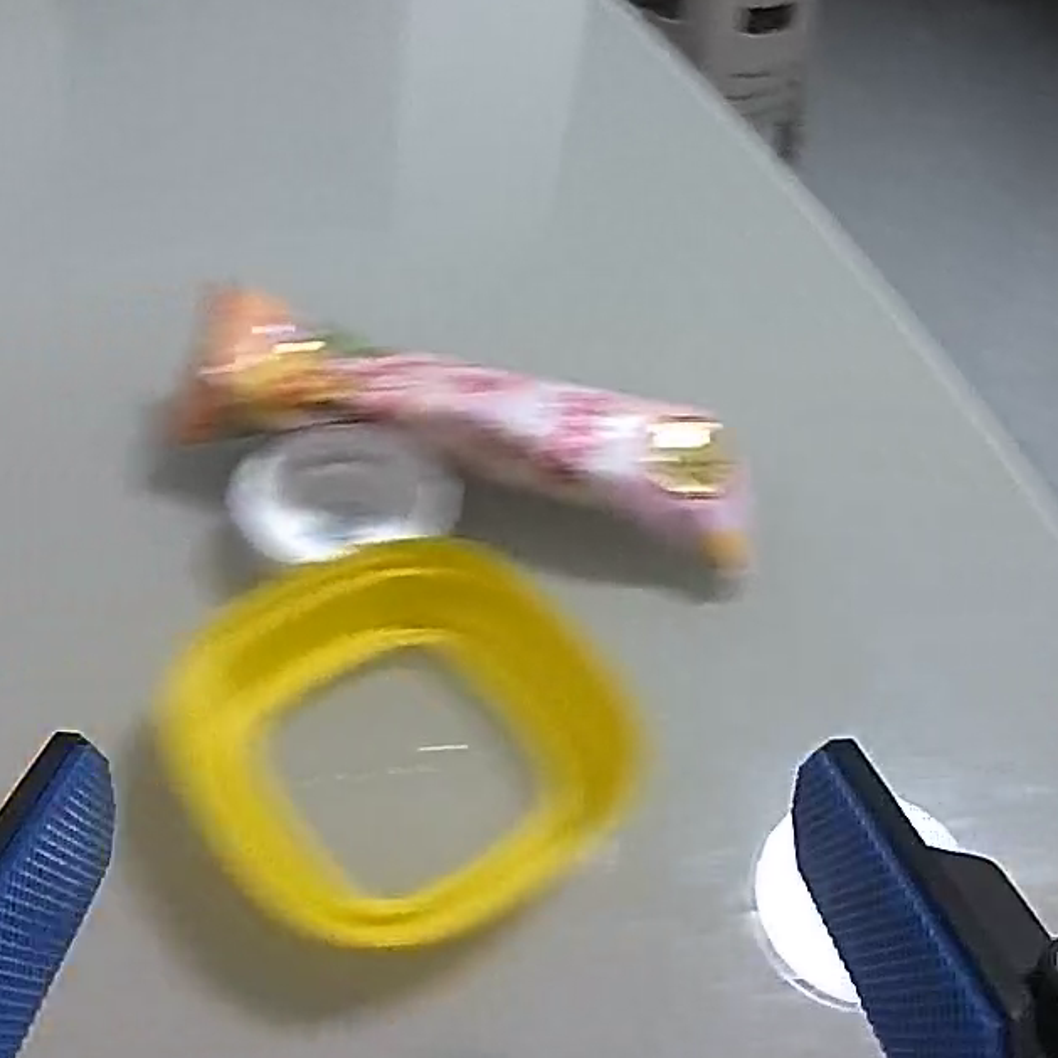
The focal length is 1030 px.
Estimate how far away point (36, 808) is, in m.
0.096
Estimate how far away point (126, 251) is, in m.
0.290
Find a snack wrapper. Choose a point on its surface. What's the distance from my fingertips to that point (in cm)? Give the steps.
Where the fingertips would meet: at (454, 745), depth ≈ 13.1 cm
Snack wrapper: at (655, 463), depth ≈ 21.2 cm
Ahead = object depth - fingertip depth = 21.2 - 13.1 = 8.1 cm
Right of the fingertips ≈ 4.2 cm
Down from the fingertips ≈ -3.8 cm
Total distance = √(ahead² + right² + down²) = √(8.1² + 4.2² + (-3.8)²) = 9.9 cm
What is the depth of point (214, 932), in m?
0.157
